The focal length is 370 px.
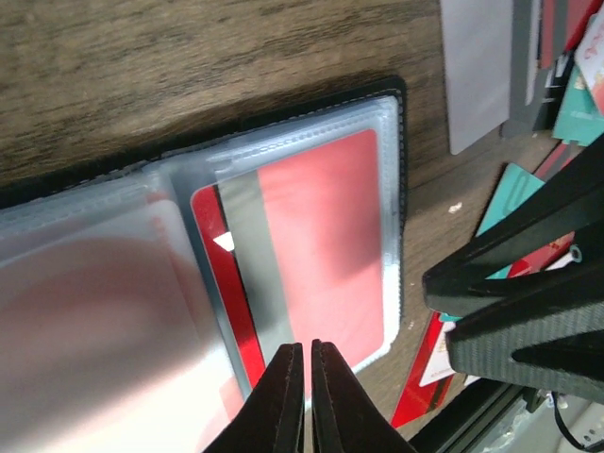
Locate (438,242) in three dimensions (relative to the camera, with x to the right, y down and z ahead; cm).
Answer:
(5.9, 0.5, 16.5)

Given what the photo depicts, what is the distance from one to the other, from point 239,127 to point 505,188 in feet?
0.467

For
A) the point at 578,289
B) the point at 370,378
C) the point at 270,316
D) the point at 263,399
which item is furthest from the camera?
the point at 370,378

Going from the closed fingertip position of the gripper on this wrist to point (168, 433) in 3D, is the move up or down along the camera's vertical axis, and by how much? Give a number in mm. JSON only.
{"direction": "down", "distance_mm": 21}

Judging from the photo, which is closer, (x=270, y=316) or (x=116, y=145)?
(x=116, y=145)

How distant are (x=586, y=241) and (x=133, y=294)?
5.57 inches

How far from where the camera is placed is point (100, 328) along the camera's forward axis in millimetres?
79

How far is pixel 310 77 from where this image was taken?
0.324 ft

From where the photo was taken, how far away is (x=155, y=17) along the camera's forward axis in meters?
0.074

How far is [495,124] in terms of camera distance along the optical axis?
0.154 m

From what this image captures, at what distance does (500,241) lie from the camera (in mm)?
110

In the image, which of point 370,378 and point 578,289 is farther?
point 370,378

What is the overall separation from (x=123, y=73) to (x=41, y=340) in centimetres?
5.6

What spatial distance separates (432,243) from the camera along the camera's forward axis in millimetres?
163

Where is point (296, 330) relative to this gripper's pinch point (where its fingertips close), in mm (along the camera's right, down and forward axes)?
(-3, -4, 18)

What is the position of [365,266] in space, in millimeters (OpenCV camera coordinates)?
(20, 12, 123)

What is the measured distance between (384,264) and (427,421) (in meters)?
0.163

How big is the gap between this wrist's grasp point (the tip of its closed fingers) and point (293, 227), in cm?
3.6

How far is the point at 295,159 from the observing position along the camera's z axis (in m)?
0.091

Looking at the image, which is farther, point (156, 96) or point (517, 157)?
point (517, 157)

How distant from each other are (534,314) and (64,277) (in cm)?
10.4

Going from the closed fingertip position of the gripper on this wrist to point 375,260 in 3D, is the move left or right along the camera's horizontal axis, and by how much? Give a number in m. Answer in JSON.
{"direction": "right", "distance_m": 0.023}

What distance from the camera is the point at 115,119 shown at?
7.7 cm

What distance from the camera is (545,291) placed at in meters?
0.089

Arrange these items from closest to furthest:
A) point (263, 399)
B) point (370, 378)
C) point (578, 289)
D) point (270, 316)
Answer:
point (263, 399)
point (578, 289)
point (270, 316)
point (370, 378)

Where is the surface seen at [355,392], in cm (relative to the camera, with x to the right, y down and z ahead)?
(0.9, 2.9, 6.5)

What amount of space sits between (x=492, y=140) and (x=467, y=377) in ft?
0.547
